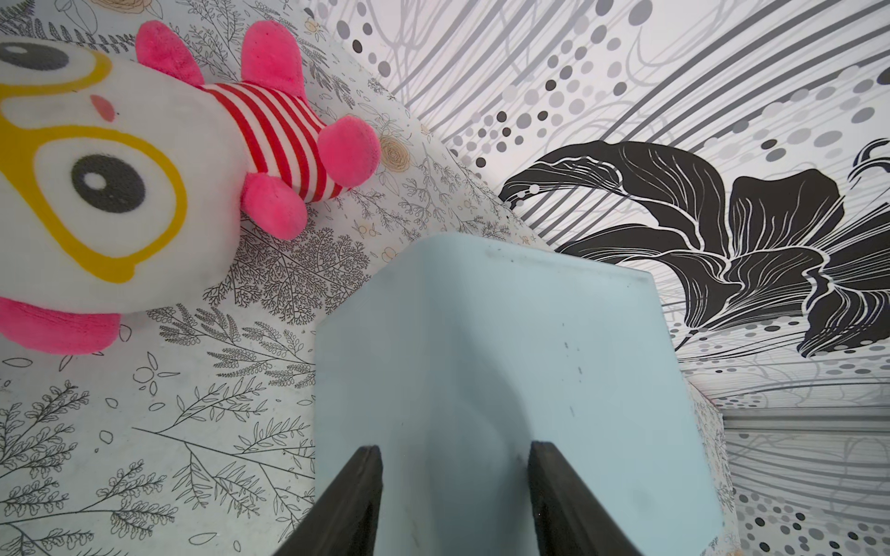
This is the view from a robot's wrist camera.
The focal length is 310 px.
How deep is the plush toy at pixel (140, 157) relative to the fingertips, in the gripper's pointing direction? About 80 mm along the axis.
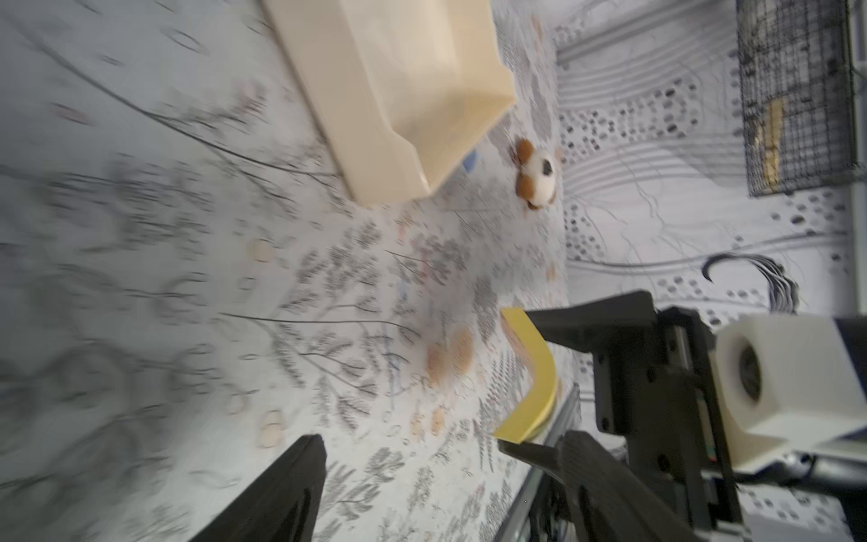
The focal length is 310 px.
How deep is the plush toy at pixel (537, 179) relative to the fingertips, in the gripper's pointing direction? About 349 mm along the axis.
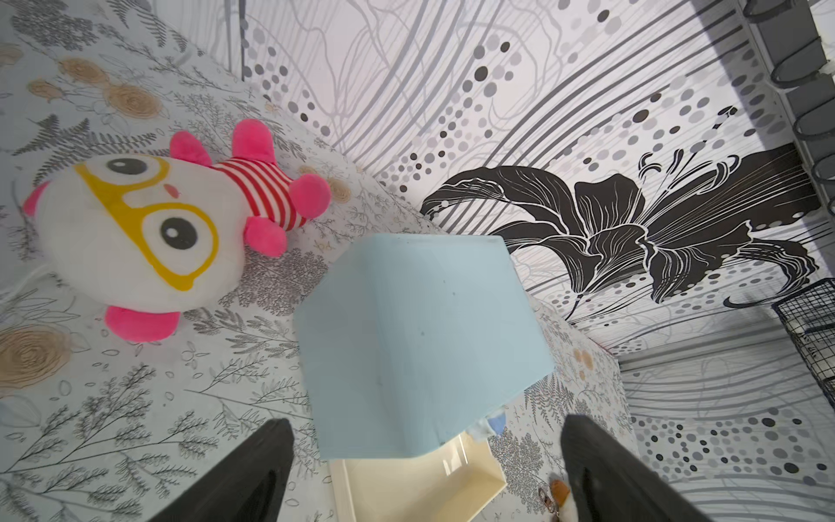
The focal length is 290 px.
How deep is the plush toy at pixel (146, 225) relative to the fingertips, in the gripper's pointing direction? About 124 mm along the axis.
